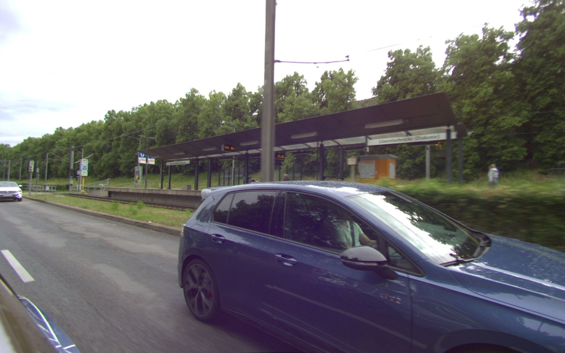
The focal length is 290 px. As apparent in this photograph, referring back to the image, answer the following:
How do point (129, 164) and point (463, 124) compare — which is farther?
point (129, 164)

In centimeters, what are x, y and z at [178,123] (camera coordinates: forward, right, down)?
(5761, -1952, -983)

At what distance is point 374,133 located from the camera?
13.3m

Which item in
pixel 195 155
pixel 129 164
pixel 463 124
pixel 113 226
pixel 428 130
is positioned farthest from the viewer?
pixel 129 164

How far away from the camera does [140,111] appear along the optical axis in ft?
238

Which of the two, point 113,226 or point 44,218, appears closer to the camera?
point 113,226

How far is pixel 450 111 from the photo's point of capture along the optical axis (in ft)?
34.8

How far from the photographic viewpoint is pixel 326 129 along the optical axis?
45.8ft

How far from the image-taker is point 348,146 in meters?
16.9

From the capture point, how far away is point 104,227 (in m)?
9.67

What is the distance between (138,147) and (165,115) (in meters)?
10.9

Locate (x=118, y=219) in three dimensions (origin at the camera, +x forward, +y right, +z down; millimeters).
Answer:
(10771, -5864, 1563)

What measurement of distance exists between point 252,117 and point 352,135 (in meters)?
38.1

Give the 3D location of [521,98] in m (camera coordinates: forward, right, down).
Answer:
(29.86, 24.79, -7.65)

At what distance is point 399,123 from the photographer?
36.9ft

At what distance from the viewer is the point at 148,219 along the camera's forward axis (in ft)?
32.9

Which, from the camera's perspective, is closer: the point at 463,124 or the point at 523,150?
the point at 463,124

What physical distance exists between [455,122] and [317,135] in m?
5.65

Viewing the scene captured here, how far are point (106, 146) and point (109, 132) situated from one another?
4.66 metres

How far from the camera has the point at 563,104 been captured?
2563 centimetres

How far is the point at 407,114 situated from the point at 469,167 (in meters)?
22.1

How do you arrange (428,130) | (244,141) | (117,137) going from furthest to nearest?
(117,137) > (244,141) > (428,130)

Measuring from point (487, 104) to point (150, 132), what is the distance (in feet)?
199
